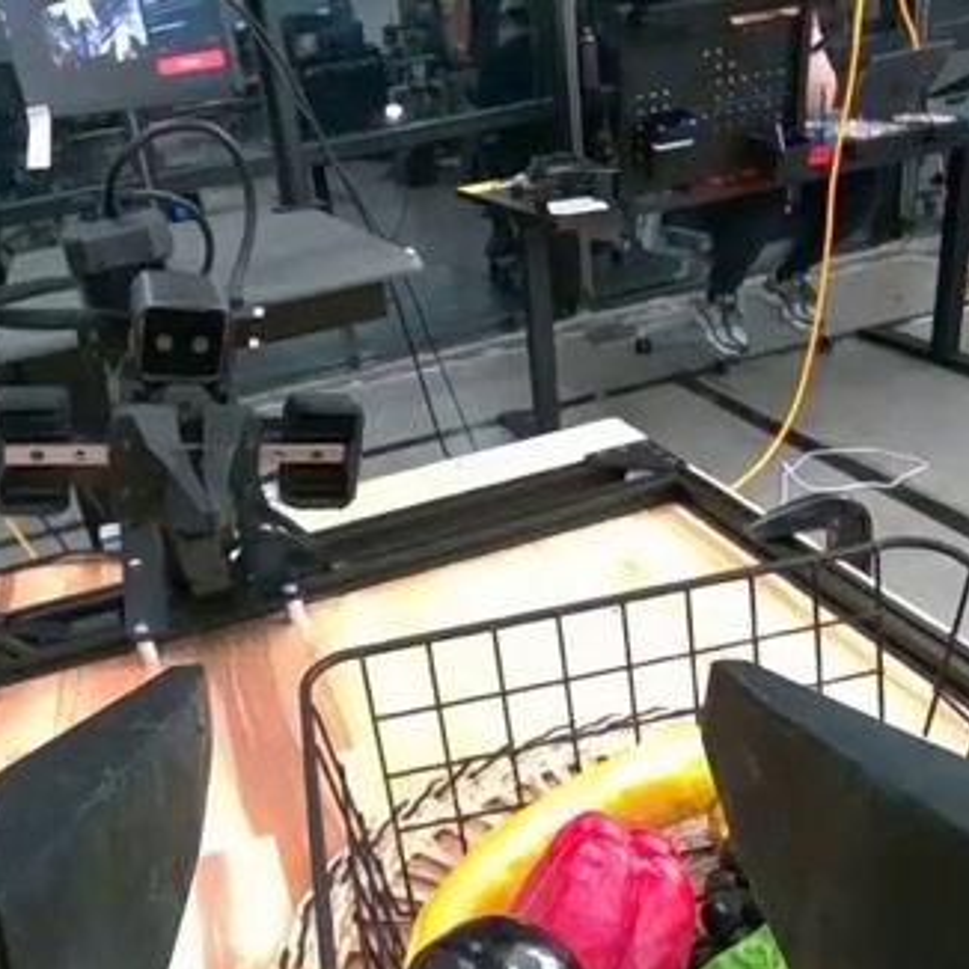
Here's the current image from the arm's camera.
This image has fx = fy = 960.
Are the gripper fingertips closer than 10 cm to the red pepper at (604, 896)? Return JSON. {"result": false}
